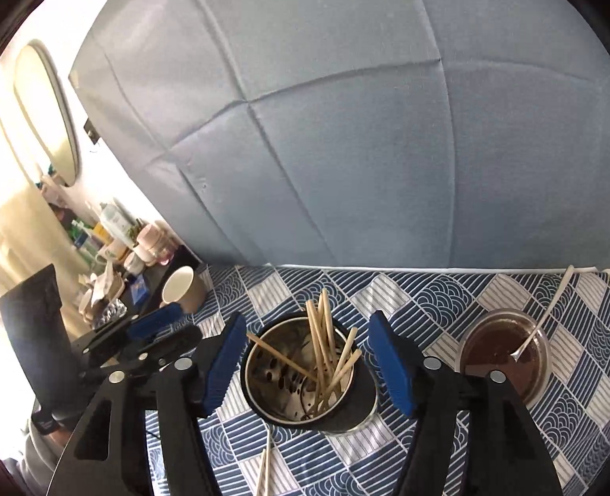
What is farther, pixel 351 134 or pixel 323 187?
pixel 323 187

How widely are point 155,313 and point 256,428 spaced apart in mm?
245

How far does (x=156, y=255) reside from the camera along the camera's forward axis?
546 millimetres

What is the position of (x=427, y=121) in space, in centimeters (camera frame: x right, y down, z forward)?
(12.0, -12.5, 19.4)

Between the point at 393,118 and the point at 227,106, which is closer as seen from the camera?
the point at 393,118

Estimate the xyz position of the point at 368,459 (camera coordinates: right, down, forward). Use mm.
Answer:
(81, 267, 215)

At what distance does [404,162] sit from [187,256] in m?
0.565

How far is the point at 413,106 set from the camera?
0.189 metres

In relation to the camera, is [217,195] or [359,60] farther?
[217,195]

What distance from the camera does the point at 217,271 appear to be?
0.567 meters

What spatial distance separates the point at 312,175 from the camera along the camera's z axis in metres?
0.297

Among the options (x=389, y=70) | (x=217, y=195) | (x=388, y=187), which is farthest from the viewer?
(x=217, y=195)

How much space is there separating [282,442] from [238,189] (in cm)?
38.4

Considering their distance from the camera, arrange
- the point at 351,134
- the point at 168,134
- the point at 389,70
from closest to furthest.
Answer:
the point at 389,70 < the point at 351,134 < the point at 168,134

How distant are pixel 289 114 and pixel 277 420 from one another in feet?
0.964

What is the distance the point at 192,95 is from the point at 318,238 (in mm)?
289

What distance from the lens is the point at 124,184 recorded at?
460mm

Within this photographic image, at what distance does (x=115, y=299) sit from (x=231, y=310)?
414 millimetres

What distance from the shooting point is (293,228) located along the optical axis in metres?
0.392

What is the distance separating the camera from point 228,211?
1.351 feet

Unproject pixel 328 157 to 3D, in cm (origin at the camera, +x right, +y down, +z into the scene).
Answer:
(2.7, -10.5, 26.9)

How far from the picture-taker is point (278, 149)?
0.280 metres

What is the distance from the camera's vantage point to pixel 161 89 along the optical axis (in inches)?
9.49
